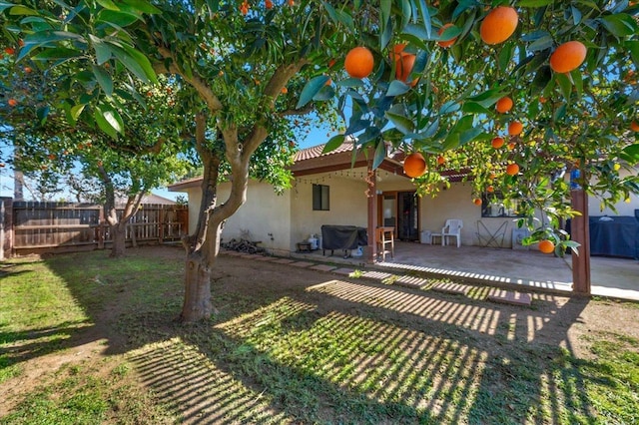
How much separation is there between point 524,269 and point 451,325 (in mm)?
4161

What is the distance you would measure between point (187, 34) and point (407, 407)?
3.13 metres

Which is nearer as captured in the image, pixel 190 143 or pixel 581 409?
pixel 581 409

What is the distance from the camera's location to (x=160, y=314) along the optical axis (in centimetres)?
385

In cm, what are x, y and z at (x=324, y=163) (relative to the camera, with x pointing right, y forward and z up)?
(14, 723, 130)

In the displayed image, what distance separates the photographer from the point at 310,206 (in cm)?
934

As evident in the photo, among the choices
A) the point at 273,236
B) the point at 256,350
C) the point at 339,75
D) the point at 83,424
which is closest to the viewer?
the point at 339,75

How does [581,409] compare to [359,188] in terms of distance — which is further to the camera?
[359,188]

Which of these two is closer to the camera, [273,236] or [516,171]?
[516,171]

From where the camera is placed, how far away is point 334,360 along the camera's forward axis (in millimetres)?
2705

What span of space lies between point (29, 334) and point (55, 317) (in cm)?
57

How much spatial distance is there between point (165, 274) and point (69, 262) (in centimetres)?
376

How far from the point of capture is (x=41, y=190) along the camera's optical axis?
9.65 meters

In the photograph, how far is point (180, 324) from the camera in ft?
11.5

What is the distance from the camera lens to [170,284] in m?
5.45

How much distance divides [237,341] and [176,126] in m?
2.44

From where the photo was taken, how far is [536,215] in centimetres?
891

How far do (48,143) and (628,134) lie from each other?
6135 mm

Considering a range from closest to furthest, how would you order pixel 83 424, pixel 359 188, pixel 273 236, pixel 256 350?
pixel 83 424
pixel 256 350
pixel 273 236
pixel 359 188

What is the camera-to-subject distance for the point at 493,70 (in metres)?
1.94

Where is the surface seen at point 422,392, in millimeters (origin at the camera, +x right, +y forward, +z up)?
(840, 2242, -1465)

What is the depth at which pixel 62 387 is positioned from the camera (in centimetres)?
230

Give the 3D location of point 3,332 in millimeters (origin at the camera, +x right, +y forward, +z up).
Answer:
(-3803, 3320, -1448)
